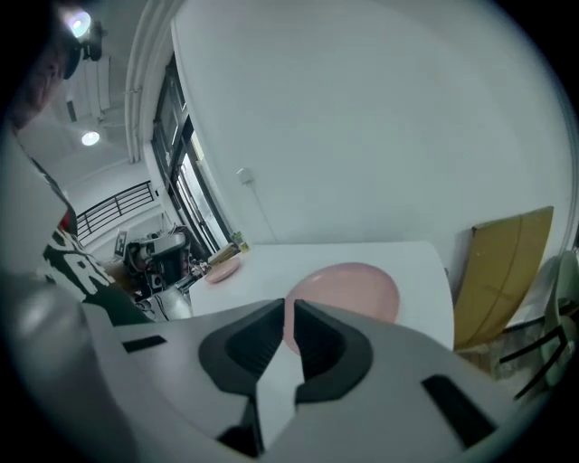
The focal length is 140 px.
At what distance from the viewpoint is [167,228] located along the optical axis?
3445 millimetres

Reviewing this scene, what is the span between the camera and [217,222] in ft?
6.447

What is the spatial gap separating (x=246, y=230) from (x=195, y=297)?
635mm

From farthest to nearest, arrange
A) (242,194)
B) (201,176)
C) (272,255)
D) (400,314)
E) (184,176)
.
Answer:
(184,176) → (201,176) → (242,194) → (272,255) → (400,314)

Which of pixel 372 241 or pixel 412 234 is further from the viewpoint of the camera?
pixel 372 241

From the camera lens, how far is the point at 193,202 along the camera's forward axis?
7.510ft

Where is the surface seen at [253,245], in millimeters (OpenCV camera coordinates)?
(-312, 114, 1126)

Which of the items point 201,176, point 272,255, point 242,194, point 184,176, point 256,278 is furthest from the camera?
point 184,176

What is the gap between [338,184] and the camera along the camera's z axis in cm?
57.3

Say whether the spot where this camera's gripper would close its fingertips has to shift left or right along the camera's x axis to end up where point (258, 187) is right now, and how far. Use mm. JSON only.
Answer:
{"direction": "left", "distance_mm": 201}

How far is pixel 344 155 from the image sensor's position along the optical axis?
50.5 centimetres

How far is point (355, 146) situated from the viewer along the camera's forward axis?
18.24 inches

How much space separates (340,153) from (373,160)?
0.136 m

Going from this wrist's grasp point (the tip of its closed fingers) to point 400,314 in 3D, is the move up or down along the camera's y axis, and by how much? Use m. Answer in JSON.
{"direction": "down", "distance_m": 0.113}

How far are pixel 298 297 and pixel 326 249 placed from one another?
299 mm

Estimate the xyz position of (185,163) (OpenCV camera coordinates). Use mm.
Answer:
(-1881, -1227, 1922)

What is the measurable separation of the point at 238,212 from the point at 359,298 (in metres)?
1.027

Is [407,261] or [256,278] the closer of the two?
[407,261]

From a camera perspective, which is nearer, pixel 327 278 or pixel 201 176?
pixel 327 278

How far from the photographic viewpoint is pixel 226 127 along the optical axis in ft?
2.418

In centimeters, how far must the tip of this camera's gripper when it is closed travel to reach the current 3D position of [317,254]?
48.8

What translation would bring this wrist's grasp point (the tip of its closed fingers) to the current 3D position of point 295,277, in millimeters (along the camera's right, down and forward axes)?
(24, 113, 381)

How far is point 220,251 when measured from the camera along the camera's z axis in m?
1.250

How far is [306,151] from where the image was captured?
1.895 feet

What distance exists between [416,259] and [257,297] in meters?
0.524

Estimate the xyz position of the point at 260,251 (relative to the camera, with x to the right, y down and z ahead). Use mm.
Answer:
(-209, 136, 914)

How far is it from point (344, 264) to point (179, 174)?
3240 mm
